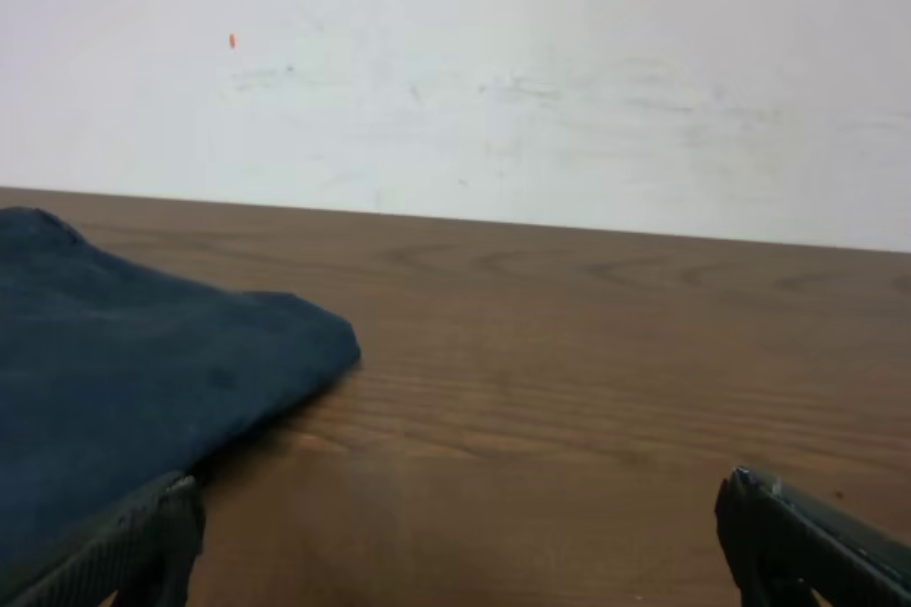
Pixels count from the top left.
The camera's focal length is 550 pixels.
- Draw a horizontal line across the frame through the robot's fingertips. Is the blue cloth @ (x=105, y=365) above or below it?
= above
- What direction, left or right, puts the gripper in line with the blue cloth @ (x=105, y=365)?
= left
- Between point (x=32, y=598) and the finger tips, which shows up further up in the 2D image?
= the finger tips
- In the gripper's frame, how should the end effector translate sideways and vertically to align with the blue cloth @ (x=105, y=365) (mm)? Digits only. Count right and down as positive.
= -166, 64
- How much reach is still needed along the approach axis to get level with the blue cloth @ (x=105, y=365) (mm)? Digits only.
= 143
